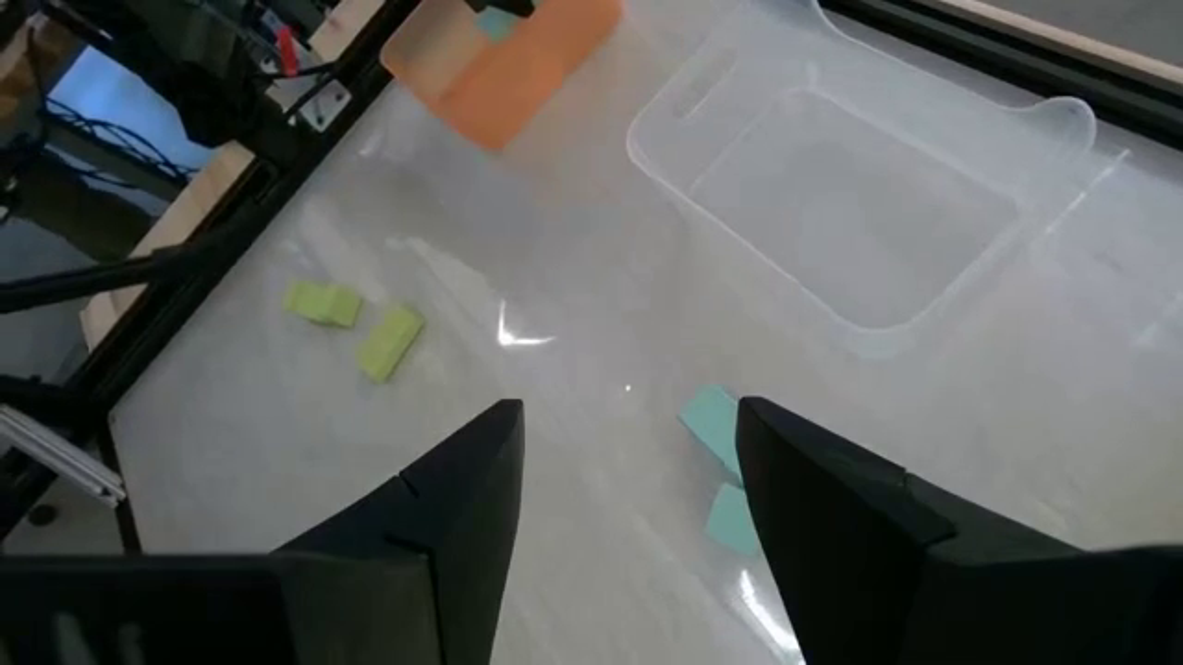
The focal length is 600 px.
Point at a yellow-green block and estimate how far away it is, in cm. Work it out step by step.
Position in the image: (383, 348)
Opposite edges: (366, 374), (409, 309)
Span in the image = sqrt((409 - 366)**2 + (374 - 309)**2) = 78 px
Real span ~ 6.2 cm
Distance = focal length * real span / span in the image = 600 * 6.2 / 78 = 47.7 cm
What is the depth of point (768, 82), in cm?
42.6
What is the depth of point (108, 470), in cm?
61.0
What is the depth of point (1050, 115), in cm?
33.7
